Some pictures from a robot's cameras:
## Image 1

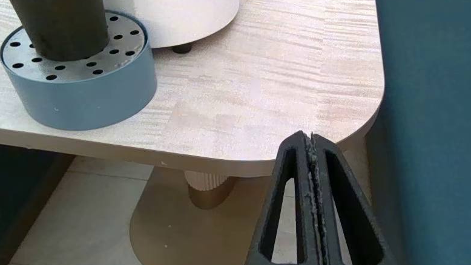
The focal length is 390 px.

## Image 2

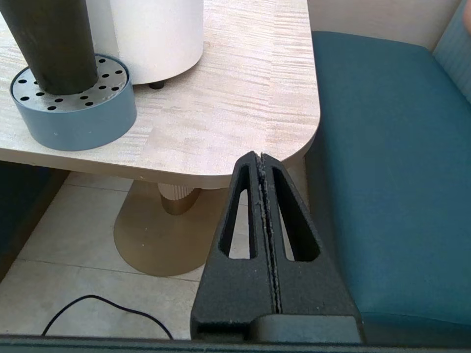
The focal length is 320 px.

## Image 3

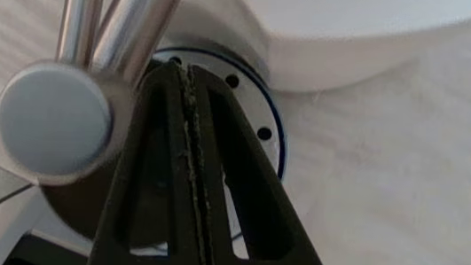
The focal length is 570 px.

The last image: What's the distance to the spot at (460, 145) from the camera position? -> 355 millimeters.
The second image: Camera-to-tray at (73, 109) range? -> 302 millimeters.
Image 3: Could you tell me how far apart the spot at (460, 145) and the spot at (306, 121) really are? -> 86 millimeters.
